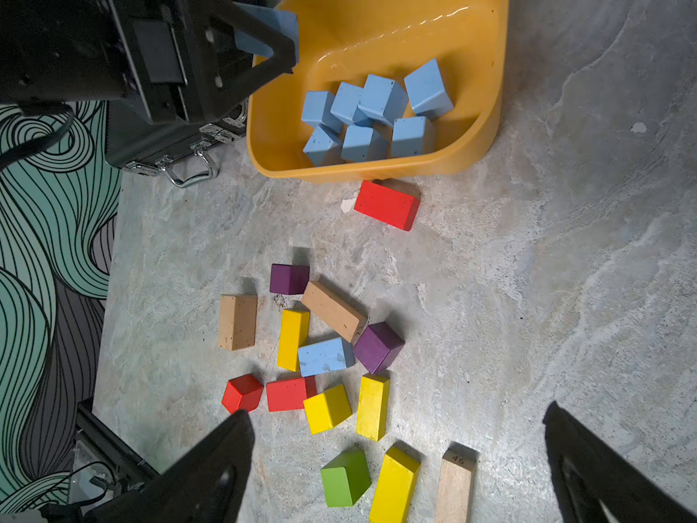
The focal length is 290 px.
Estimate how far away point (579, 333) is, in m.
0.21
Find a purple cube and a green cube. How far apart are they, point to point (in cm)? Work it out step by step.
Purple cube: pixel (380, 344), depth ≈ 25.2 cm
Green cube: pixel (345, 474), depth ≈ 26.1 cm
Difference across the image ≈ 11.5 cm
Depth difference = 26.1 - 25.2 = 0.9 cm
Total distance = √(difference across the image² + depth difference²) = √(11.5² + 0.9²) = 11.5 cm
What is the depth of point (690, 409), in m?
0.18
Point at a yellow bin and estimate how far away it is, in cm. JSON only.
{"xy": [359, 37], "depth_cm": 31.4}
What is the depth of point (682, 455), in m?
0.18
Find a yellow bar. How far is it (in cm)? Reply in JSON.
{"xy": [371, 422], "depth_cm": 27.0}
